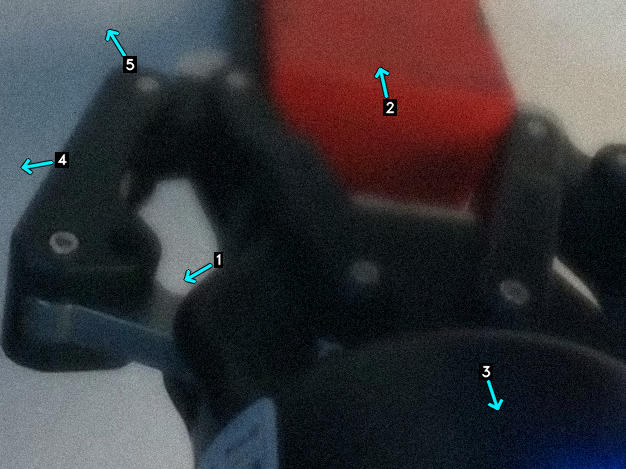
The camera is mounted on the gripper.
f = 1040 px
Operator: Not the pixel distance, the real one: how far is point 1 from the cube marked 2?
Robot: 13.3 cm.
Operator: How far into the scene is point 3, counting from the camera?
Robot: 11.7 cm.
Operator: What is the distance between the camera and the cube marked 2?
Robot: 21.5 cm.
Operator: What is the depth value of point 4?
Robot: 29.0 cm.
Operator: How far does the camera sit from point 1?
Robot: 32.7 cm.
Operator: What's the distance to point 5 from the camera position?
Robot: 26.2 cm.
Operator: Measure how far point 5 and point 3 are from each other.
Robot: 17.6 cm.
